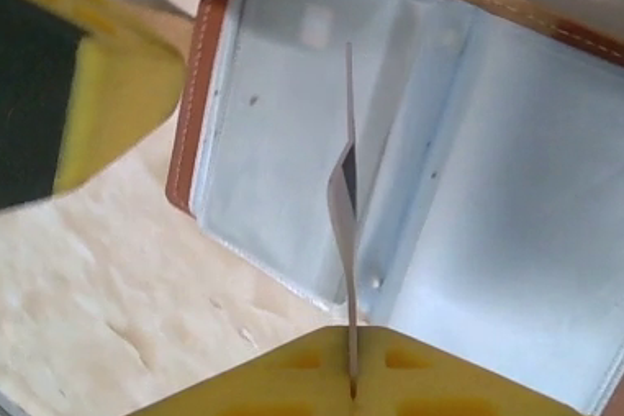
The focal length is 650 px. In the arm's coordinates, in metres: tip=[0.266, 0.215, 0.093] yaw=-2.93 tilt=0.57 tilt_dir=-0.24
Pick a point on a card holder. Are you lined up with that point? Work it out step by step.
Card holder: at (578, 200)
Where the gripper would land: (501, 210)
Gap right in the image ≈ 0.018 m
Gap up in the image ≈ 0.006 m
Image right, in the arm's axes = (cos(yaw), sin(yaw)) = (cos(-2.93), sin(-2.93)) = (-0.978, -0.210)
Image up, in the arm's axes = (-sin(yaw), cos(yaw)) = (0.210, -0.978)
Move = gap right × image right + gap up × image up = 0.018 × (-0.978, -0.210) + 0.006 × (0.210, -0.978) = (-0.016, -0.010) m
Goal = tip + move = (0.266, 0.215) + (-0.016, -0.010) = (0.250, 0.205) m
Distance to move = √((-0.016)² + (-0.010)²) = 0.019 m
Lined up (within 0.02 m)? 0.019 < 0.02, so yes
